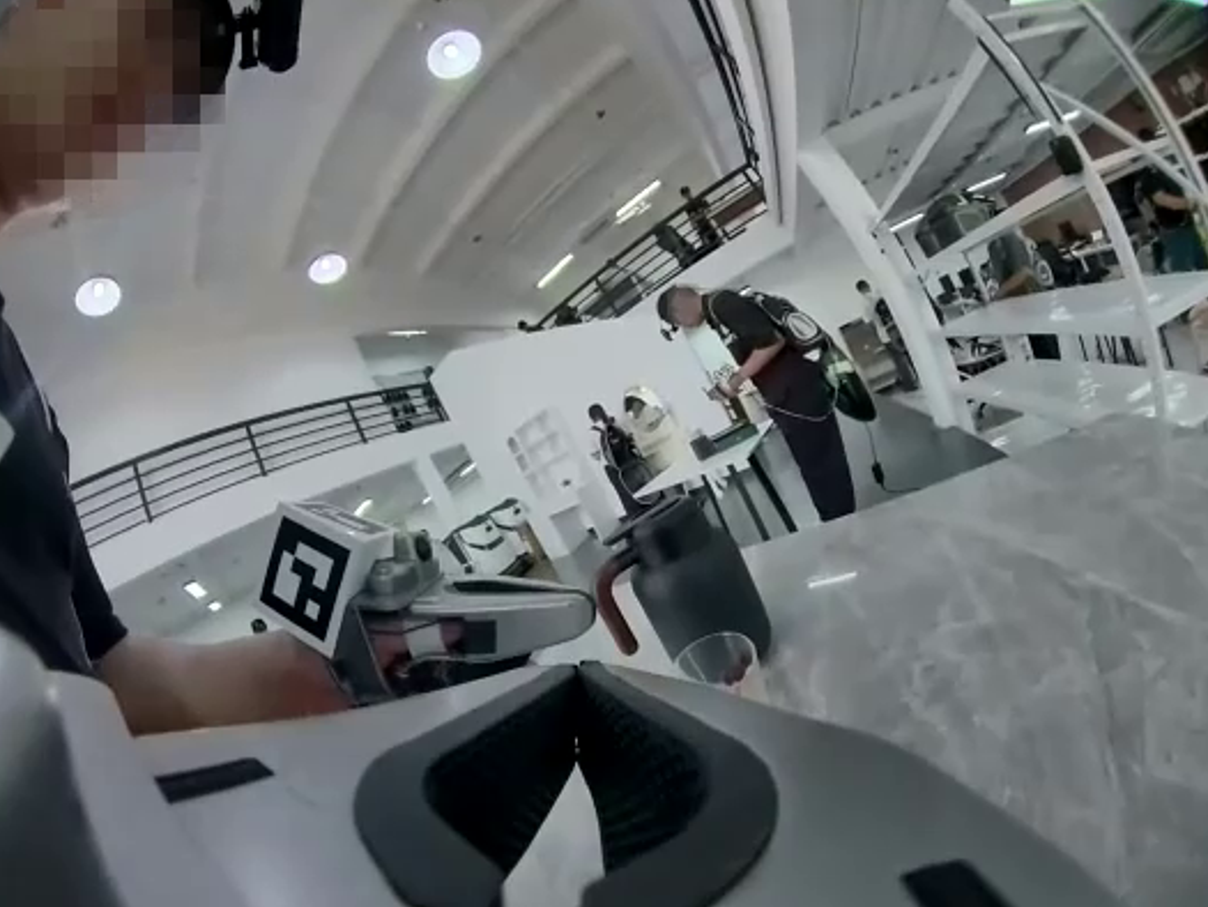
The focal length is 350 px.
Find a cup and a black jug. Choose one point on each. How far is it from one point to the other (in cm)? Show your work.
Cup: pixel (723, 659), depth ≈ 29.9 cm
Black jug: pixel (693, 578), depth ≈ 34.7 cm
Offset in the image plane ≈ 7.1 cm
Depth offset = 34.7 - 29.9 = 4.8 cm
Straight-line distance = √(offset in the image plane² + depth offset²) = √(7.1² + 4.8²) = 8.6 cm
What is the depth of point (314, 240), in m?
3.870
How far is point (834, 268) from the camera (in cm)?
408.6
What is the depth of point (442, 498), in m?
5.198
